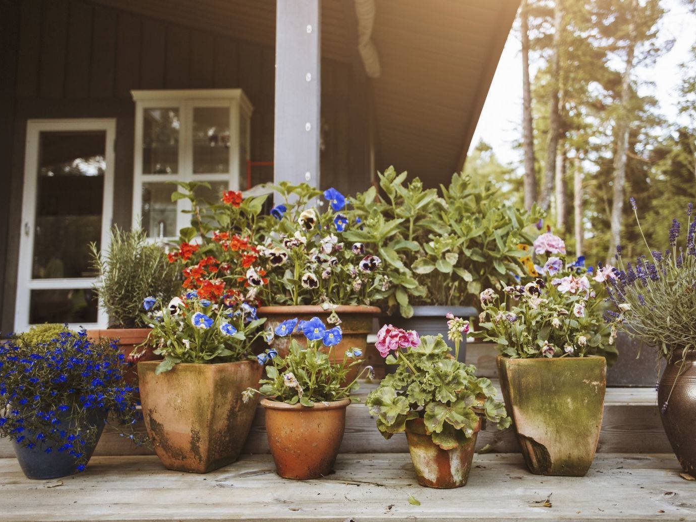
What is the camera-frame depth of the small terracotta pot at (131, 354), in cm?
185.5
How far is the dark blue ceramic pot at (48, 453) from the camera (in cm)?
147.4
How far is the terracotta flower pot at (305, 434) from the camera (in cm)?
145.1
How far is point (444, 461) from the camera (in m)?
1.380
